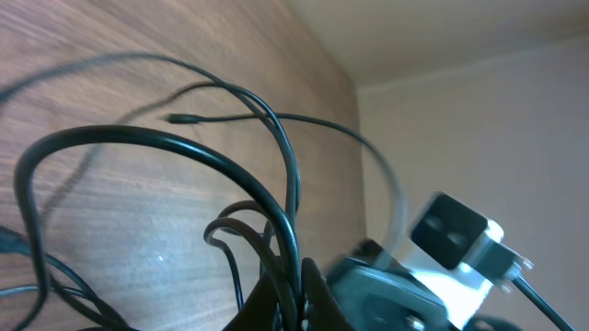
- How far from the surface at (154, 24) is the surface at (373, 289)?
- Close to 31.3 centimetres.
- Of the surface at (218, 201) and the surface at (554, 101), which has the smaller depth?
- It's the surface at (218, 201).
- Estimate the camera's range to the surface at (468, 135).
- It's roughly 76.4 centimetres from the lens.
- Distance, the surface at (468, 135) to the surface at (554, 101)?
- Just about 18.8 centimetres.
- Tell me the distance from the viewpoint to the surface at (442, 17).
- That's 62.0 centimetres.
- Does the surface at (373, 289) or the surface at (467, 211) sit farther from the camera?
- That's the surface at (467, 211).
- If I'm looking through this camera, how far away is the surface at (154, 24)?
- It's 29.9 centimetres away.
